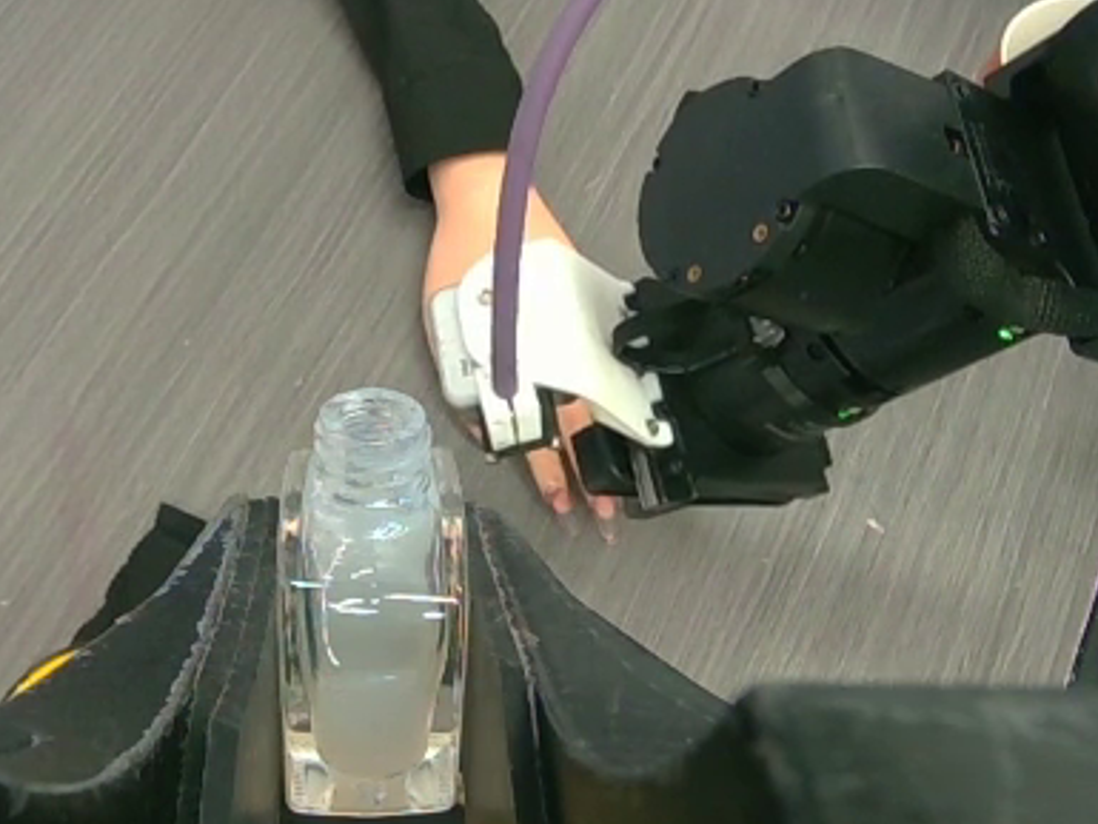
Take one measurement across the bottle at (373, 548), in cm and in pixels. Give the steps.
Real size: about 4.9 cm
Opposite edges: (373, 389), (373, 814)
Apparent size = 814 - 389 = 425 px
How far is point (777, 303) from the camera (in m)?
0.28
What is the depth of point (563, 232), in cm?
58.9
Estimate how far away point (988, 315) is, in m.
0.28
